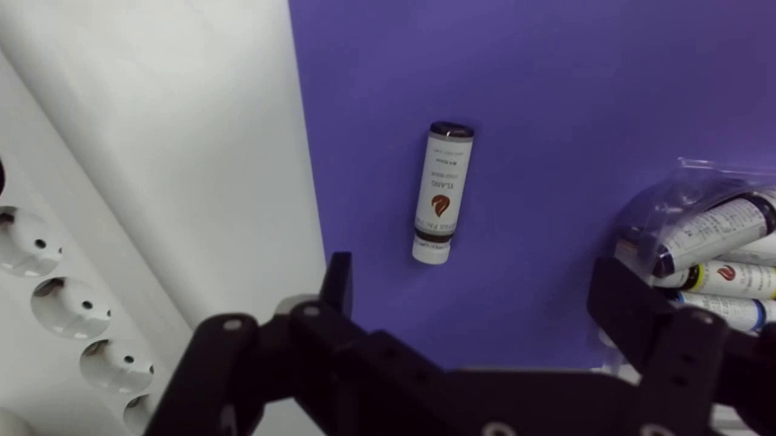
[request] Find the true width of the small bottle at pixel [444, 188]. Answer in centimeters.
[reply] 2.4 centimeters.
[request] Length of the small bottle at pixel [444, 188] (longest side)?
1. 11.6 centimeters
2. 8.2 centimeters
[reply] 2
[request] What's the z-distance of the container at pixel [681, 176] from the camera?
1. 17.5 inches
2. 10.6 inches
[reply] 2
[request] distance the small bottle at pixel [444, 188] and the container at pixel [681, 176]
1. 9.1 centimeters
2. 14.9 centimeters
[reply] 2
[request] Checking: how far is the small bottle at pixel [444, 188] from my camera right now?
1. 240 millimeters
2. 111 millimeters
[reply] 1
